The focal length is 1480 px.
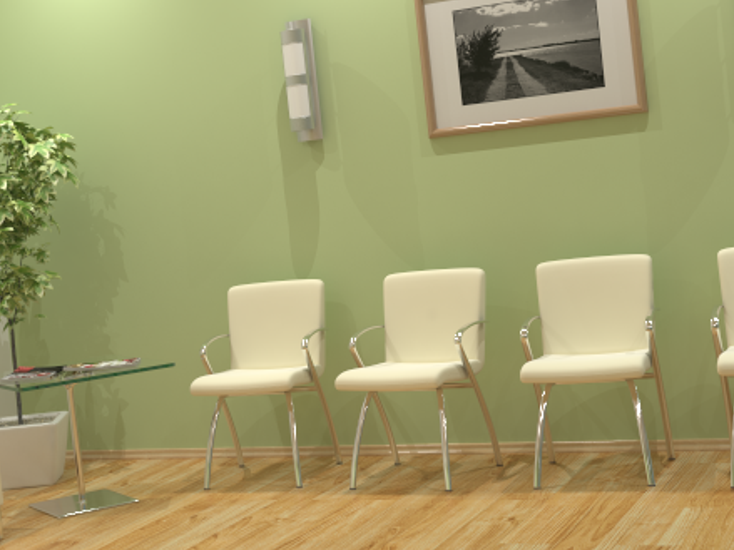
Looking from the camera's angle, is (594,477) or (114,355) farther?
(114,355)

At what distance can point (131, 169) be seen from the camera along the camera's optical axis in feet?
24.8

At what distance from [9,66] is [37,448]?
2095 mm

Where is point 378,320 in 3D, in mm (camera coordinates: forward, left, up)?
(7134, -51, -214)

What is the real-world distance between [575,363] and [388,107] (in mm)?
1632

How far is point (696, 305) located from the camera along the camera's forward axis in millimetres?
6580

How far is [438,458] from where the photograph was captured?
275 inches

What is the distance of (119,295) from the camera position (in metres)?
7.66

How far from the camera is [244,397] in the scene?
7.45 metres

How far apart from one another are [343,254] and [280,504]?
54.8 inches

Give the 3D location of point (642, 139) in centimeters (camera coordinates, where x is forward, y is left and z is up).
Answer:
(659, -119, 59)

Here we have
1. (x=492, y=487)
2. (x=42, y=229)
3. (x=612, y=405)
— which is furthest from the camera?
(x=42, y=229)

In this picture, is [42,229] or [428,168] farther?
[42,229]

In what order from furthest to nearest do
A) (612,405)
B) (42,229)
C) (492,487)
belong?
(42,229), (612,405), (492,487)

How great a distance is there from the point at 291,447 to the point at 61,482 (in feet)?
3.79

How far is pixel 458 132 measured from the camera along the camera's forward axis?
6870 mm

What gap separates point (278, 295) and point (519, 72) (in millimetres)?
1543

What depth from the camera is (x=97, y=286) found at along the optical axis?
7707 mm

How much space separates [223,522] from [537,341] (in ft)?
5.66

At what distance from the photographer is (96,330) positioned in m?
7.74

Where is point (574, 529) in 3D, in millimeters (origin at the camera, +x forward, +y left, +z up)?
(5458, -735, -909)

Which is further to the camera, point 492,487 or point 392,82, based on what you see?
point 392,82

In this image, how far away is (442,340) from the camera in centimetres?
674
